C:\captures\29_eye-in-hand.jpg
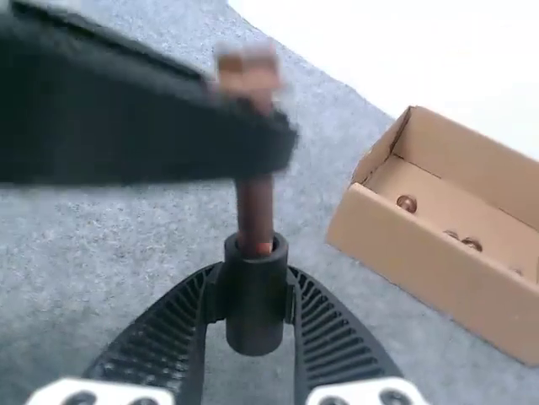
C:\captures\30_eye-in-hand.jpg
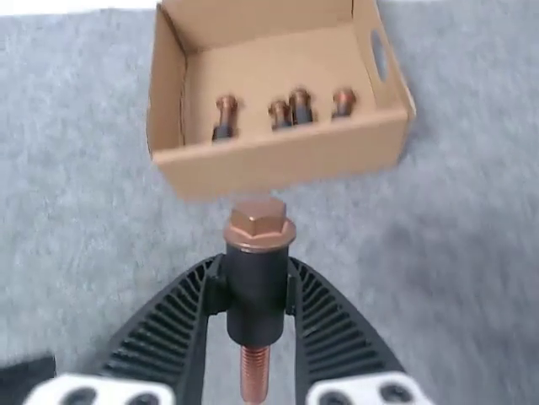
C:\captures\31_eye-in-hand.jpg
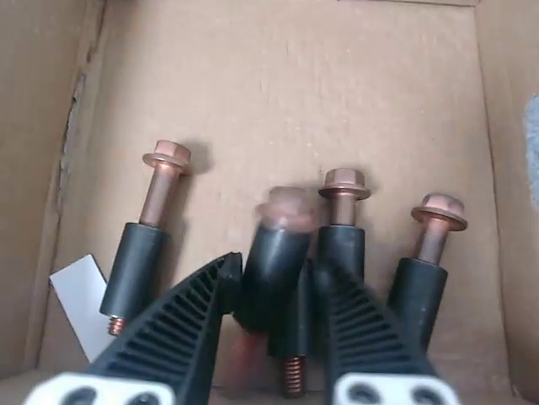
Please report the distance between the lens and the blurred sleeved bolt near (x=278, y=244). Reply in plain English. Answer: Maybe 11.3 cm.
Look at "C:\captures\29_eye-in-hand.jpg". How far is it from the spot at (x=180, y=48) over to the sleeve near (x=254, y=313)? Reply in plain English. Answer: My estimate is 49.3 cm.
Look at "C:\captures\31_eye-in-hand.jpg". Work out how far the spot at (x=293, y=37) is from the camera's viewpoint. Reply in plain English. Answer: 18.1 cm.
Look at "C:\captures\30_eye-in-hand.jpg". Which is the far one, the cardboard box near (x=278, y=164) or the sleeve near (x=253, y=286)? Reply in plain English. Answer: The cardboard box, it's more distant.
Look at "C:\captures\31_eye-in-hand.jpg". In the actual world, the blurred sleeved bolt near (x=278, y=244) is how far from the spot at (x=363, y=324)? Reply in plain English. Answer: 3.3 cm or so.
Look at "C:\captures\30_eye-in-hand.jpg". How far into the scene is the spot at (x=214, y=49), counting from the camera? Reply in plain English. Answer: Around 41.0 cm.
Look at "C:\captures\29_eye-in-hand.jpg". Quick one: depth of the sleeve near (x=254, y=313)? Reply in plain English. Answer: Estimated at 11.0 cm.
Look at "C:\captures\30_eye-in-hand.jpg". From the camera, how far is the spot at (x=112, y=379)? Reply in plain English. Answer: Maybe 7.6 cm.
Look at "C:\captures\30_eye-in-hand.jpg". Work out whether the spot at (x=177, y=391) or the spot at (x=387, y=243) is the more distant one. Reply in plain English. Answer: The spot at (x=387, y=243) is the farther one.
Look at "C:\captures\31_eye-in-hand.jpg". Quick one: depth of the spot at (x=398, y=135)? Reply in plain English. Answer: About 17.0 cm from the camera.
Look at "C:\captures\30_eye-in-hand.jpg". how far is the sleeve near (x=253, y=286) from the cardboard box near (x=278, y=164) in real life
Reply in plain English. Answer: Best guess: 19.7 cm.
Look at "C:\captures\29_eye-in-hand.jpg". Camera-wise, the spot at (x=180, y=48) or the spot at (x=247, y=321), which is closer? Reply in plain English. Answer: The spot at (x=247, y=321), I think.
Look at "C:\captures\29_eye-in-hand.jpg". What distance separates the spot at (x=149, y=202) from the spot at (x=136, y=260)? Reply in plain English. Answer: I'd say 5.9 cm.
